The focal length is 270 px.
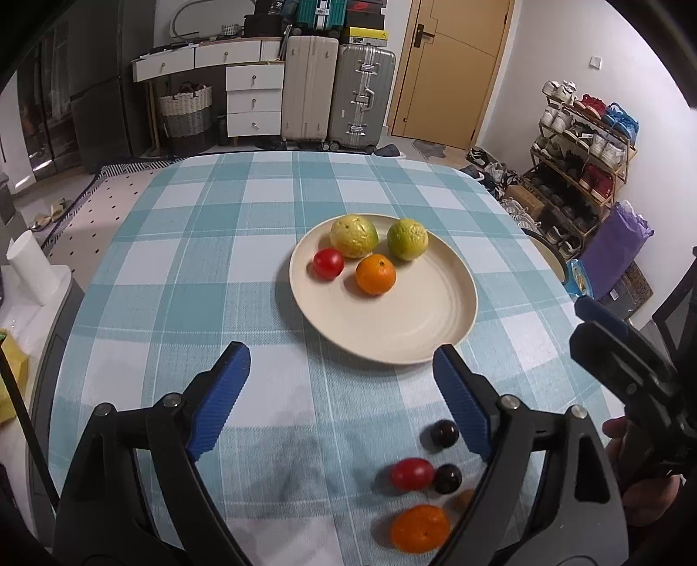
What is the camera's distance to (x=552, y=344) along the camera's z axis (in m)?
0.31

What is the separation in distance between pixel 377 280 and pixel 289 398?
0.16 m

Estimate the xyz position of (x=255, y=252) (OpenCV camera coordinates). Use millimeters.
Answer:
(-118, -27, 351)

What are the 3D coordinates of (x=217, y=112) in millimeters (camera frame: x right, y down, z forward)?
(-985, -1268, 1668)

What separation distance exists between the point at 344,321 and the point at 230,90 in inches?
76.05

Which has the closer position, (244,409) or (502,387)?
(244,409)

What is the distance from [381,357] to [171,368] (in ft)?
0.72

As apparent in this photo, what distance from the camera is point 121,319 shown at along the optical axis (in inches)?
9.34

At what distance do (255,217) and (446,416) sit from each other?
1.245 feet

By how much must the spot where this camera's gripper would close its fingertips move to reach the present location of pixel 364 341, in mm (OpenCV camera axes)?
(24, 38, 146)

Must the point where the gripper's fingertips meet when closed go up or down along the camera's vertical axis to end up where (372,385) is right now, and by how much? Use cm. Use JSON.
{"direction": "down", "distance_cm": 7.8}

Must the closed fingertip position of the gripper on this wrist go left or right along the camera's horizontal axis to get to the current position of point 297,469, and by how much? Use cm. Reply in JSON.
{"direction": "left", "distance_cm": 3.8}

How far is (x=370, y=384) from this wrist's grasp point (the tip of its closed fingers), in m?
0.14

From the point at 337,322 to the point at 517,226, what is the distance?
512mm

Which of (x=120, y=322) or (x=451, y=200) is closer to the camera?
(x=120, y=322)

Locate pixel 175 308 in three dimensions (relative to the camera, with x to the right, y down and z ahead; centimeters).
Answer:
(-19.6, 4.2, 27.0)

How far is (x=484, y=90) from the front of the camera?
2.13m

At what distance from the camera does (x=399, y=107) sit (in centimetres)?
227.9

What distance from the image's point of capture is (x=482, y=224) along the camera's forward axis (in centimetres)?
49.7

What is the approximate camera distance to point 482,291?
363 mm

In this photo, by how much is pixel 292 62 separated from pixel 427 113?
1562mm

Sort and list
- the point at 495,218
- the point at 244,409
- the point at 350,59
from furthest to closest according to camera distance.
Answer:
1. the point at 350,59
2. the point at 495,218
3. the point at 244,409

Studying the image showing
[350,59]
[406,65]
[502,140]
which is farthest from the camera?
[502,140]

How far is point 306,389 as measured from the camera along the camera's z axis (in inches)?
9.38

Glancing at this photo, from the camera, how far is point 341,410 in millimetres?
227

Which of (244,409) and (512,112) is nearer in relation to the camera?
(244,409)

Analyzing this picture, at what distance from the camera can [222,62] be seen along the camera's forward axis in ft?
3.96
